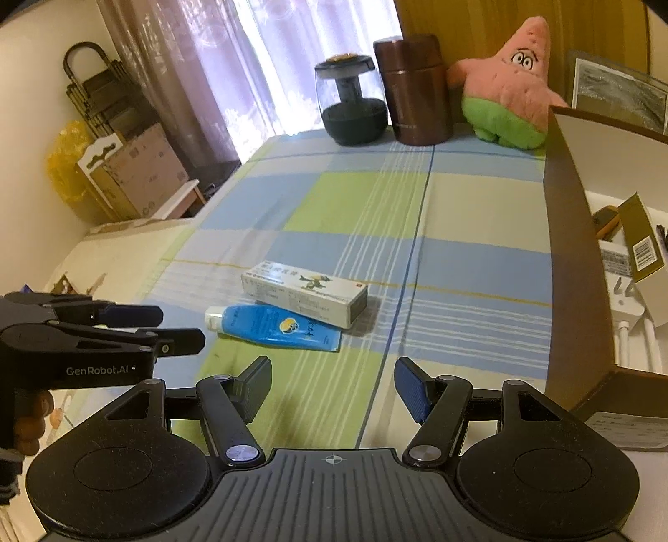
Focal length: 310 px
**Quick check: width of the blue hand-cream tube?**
4.0 cm

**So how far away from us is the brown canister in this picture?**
38.3 cm

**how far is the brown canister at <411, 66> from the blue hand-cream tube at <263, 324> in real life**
43.2 cm

